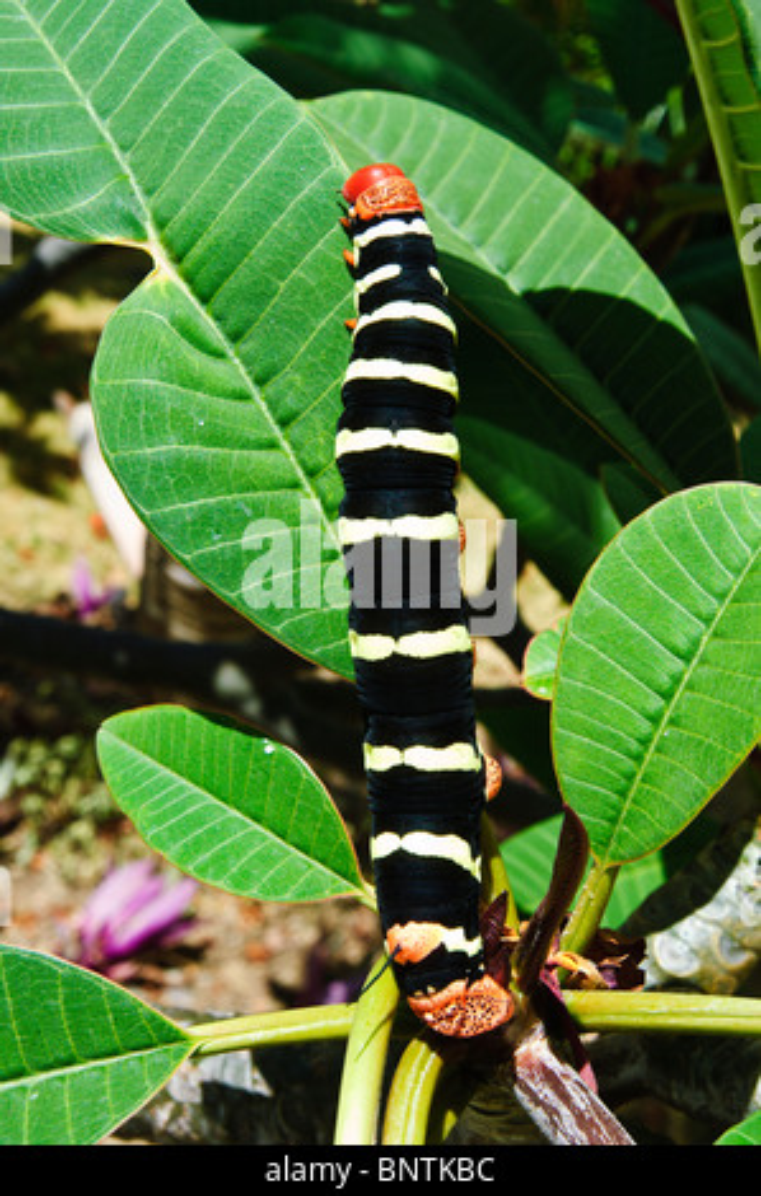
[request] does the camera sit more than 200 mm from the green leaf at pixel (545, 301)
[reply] Yes.
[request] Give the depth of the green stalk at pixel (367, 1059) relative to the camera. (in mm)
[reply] 204 mm from the camera.
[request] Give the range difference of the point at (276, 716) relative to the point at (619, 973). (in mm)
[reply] About 166 mm further away.
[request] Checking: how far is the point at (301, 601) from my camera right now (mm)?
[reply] Approximately 231 mm.
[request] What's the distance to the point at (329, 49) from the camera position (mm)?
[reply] Around 315 mm.
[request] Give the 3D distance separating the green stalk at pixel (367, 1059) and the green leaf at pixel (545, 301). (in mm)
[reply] About 122 mm apart.
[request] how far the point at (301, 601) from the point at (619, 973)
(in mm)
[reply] Estimated: 67 mm.
